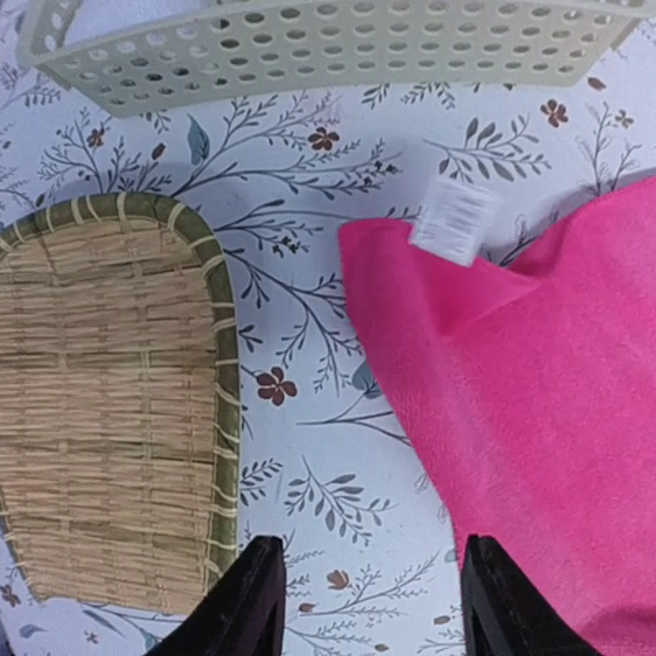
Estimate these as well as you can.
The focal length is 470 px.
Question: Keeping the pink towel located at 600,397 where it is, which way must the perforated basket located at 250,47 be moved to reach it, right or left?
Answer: right

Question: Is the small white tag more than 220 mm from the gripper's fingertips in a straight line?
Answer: no

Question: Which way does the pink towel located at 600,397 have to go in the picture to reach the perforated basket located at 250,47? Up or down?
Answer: up

